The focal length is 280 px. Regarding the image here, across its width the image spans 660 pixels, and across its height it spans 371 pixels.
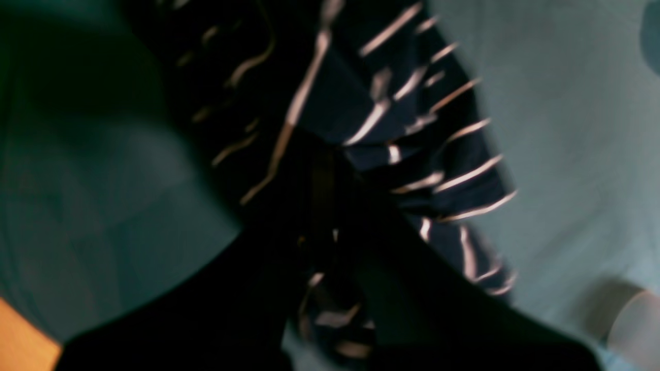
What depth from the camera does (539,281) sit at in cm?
24.3

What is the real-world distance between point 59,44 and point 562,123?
0.300 m

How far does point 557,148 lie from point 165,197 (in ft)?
0.859

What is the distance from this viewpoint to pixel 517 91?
0.611 feet

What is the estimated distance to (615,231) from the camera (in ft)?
0.805

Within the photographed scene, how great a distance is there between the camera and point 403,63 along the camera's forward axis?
149 mm

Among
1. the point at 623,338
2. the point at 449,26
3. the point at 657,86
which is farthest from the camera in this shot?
the point at 623,338

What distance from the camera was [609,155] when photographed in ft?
0.718

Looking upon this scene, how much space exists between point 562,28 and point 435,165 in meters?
0.127

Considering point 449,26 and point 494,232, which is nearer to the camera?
point 449,26

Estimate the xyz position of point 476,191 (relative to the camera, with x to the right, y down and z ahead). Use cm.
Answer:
(9.9, 0.4, 19.1)

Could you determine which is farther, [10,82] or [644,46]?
[644,46]

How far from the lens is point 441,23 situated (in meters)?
0.160

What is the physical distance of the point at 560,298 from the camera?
0.256 metres

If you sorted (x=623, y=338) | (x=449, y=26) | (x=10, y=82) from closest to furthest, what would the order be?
1. (x=10, y=82)
2. (x=449, y=26)
3. (x=623, y=338)

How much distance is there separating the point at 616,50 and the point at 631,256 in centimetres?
19.3

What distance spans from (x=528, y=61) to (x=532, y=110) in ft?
0.107

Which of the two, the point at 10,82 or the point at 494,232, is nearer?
the point at 10,82

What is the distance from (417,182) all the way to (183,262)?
0.139 m

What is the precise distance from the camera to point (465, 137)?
0.172 m

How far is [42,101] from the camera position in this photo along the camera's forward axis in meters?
0.130

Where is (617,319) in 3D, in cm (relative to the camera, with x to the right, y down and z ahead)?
(29.4, 13.7, 28.4)

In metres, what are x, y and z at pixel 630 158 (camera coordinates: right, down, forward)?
(0.242, -0.022, 0.225)
